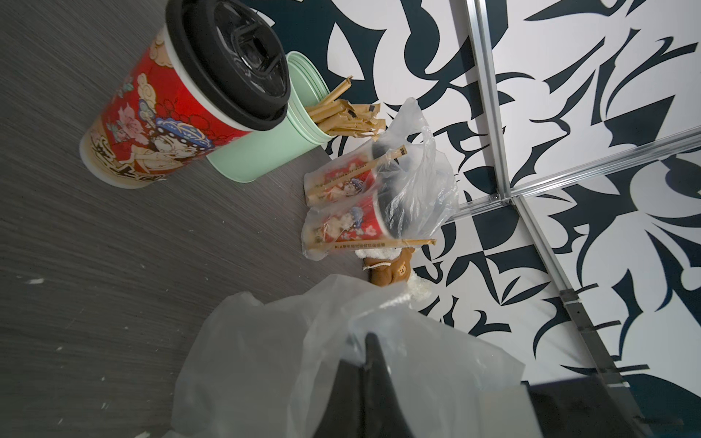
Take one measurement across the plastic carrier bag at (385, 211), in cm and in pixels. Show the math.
Actual size ≈ 19.4 cm
Endpoints: (343, 155), (410, 245)
Size in pixels = √((410 − 343)² + (245 − 155)²) = 112 px
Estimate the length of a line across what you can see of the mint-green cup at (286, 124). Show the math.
Actual size ≈ 17.9 cm
Endpoints: (241, 182), (323, 79)
Size in pixels = √((323 − 241)² + (182 − 79)²) = 132 px
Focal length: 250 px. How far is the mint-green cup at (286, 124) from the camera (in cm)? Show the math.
Distance from the camera = focal length × actual size / size in pixels = 250 × 17.9 / 132 = 33.9 cm
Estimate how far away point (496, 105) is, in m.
0.560
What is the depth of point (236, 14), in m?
0.161
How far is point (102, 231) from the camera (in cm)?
20.7
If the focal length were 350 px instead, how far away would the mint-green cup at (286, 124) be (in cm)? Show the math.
Distance from the camera = focal length × actual size / size in pixels = 350 × 17.9 / 132 = 47.5 cm
